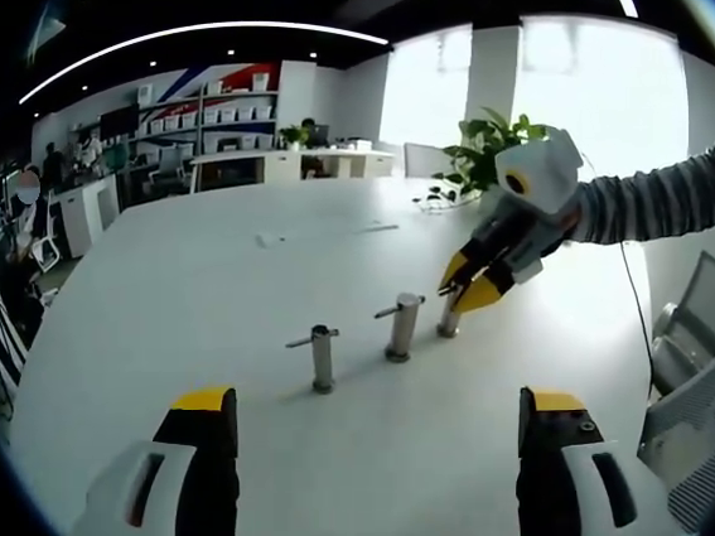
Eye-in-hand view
Estimate, in the real 3D scene, the distance from the spot at pixel (246,204) to the spot at pixel (169,165).
A: 732 cm
B: 467 cm
B
Estimate, in the real 3D scene, the distance from the spot at pixel (329,436) to the spot at pixel (204,382).
A: 7 cm
B: 37 cm
C: 12 cm
D: 21 cm
C
Estimate, in the real 3D scene, the distance from the spot at pixel (344,406) to the spot at pixel (405,401).
A: 5 cm
B: 2 cm
A
I want to know how far the spot at pixel (429,76) is from the camera.
A: 298 cm
B: 477 cm
A
By what amount is the spot at pixel (169,165) deeper than the spot at pixel (329,436)?
A: 740 cm
B: 3226 cm
C: 1545 cm
D: 355 cm
D
